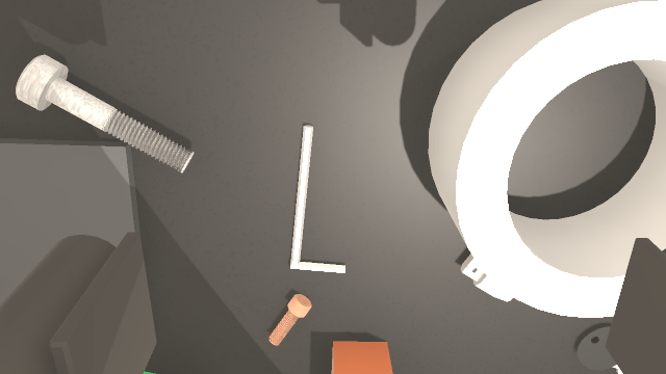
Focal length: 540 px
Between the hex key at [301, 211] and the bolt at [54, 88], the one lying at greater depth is the hex key.
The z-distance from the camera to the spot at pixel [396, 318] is 25.2 centimeters.
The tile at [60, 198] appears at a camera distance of 21.9 centimeters.
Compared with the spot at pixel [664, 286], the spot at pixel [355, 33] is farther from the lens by 12.0 centimeters.
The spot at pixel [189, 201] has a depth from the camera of 22.7 centimeters.
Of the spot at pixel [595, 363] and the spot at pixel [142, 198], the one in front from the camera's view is the spot at pixel [142, 198].
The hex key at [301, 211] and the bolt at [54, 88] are 10.3 centimeters apart.
